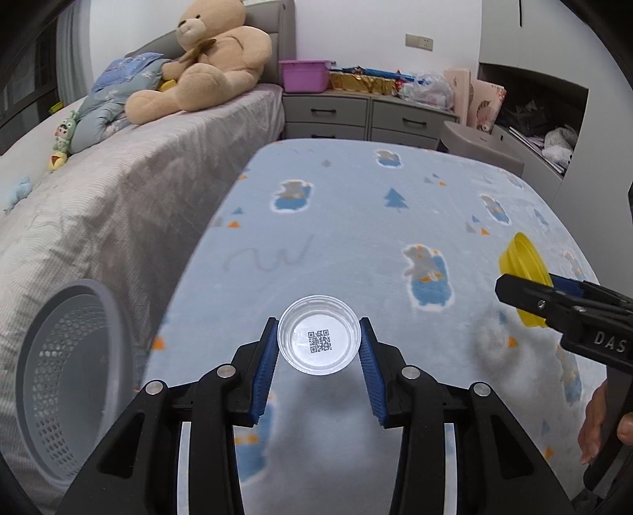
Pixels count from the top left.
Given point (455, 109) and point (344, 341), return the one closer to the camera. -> point (344, 341)
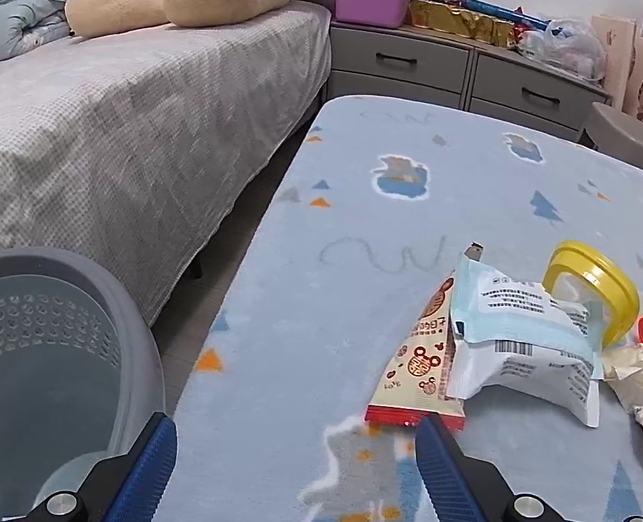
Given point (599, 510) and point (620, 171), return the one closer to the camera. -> point (599, 510)
